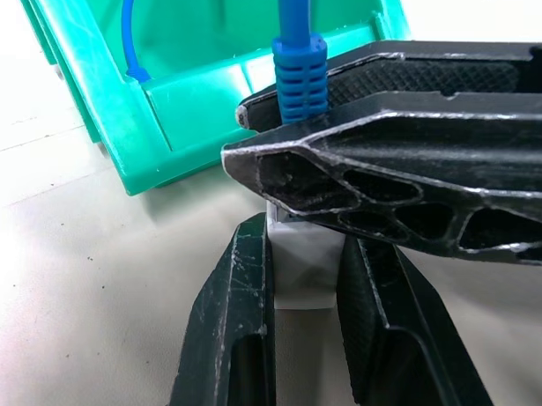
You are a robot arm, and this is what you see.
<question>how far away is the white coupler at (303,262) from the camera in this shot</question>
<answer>around 8.0 centimeters</answer>
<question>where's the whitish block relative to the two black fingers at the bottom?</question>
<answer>It's between the tips of the two bottom fingers.</answer>
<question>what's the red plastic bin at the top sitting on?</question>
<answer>The bin is green, on a pale surface</answer>
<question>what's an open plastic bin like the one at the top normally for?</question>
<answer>Holding or sorting small parts</answer>
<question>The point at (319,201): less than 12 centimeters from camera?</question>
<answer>yes</answer>
